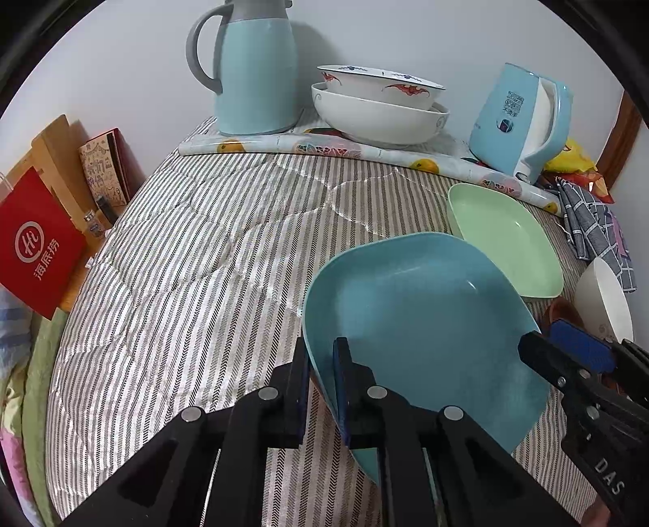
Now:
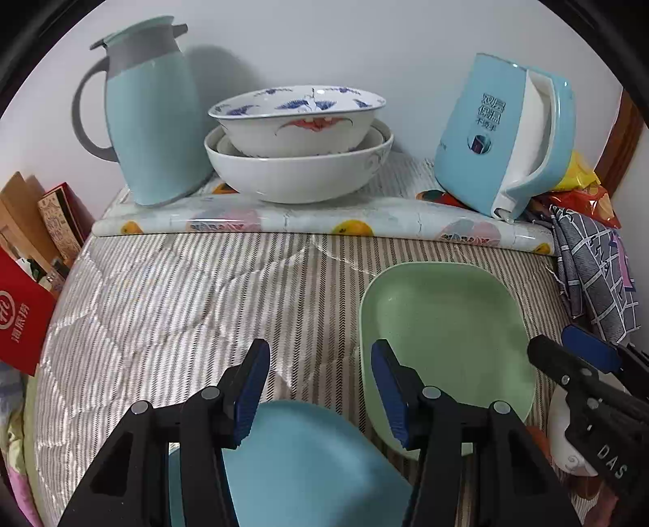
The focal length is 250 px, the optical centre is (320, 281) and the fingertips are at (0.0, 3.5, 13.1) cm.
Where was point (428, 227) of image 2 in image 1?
[475, 173]
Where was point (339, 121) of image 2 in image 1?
[423, 91]
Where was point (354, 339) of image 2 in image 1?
[441, 230]
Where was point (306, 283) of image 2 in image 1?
[399, 192]
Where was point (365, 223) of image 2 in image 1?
[434, 163]
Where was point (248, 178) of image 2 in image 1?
[356, 115]
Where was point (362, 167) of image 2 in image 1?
[435, 124]
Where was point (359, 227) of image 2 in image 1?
[429, 165]
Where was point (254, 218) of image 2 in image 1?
[355, 146]
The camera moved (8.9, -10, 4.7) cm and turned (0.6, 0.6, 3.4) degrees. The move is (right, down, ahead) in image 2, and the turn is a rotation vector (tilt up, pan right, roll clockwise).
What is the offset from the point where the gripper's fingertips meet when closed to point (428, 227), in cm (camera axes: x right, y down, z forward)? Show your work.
Same point in image 1: (475, 173)
Lens distortion: too large to triangulate
Depth ≈ 21.4 cm
Right of the camera ≈ 10.1 cm
Down from the camera ≈ -5.1 cm
From the fingertips = (right, down, depth) - fingertips = (10.1, -5.1, 21.4) - (0.0, 3.5, 13.1) = (10.1, -8.6, 8.3) cm
Between the fingers? no
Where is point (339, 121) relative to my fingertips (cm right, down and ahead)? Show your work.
Same point in image 1: (423, 91)
Lens distortion: too large to triangulate
Depth ≈ 16.4 cm
Right of the camera ≈ 1.4 cm
Down from the camera ≈ -12.5 cm
From the fingertips = (right, down, depth) - fingertips = (1.4, -12.5, 16.4) - (0.0, 3.5, 13.1) = (1.4, -16.0, 3.3) cm
Between the fingers? no
